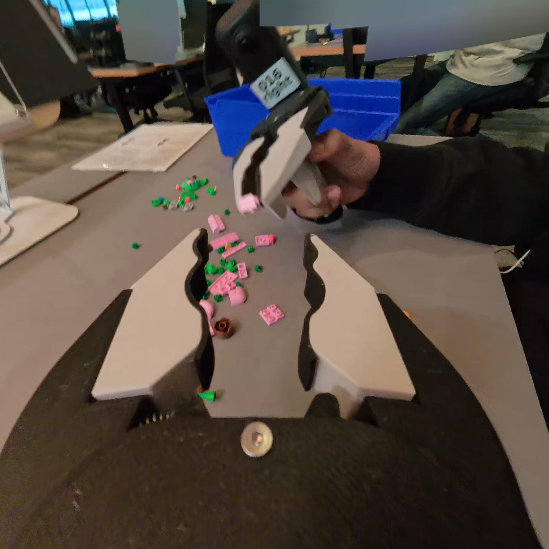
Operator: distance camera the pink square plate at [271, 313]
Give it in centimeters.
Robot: 24.3 centimeters.
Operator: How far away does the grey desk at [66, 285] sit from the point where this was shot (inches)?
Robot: 11.1 inches.
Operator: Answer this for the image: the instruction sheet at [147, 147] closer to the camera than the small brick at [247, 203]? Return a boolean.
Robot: False
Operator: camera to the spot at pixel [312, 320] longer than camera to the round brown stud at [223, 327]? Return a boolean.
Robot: False
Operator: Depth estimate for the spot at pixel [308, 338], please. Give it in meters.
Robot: 0.078 meters.
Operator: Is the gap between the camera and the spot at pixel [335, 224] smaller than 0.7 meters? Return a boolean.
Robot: True
